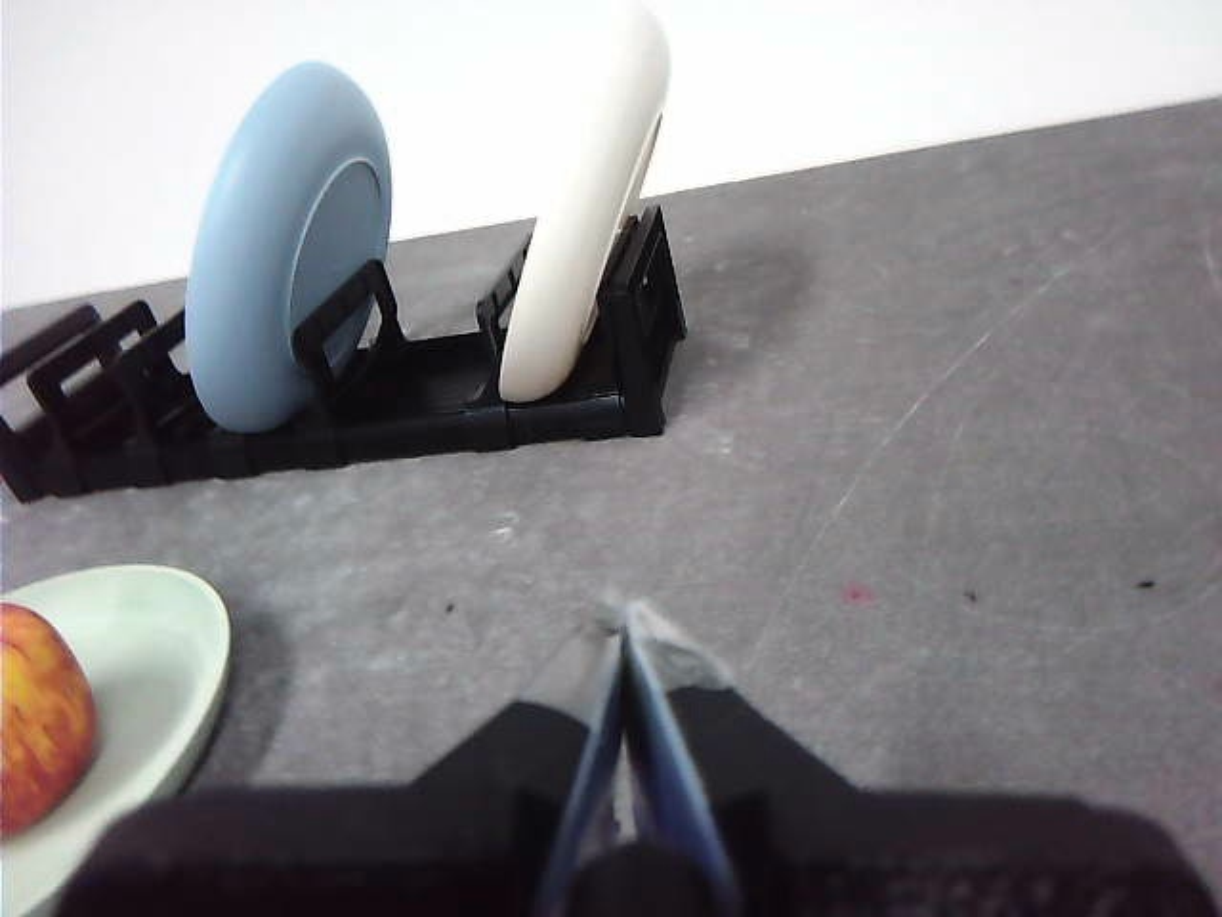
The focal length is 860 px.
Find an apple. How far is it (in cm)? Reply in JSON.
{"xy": [39, 717], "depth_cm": 28.1}
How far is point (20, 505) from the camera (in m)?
0.521
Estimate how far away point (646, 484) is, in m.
0.391
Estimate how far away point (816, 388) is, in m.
0.427
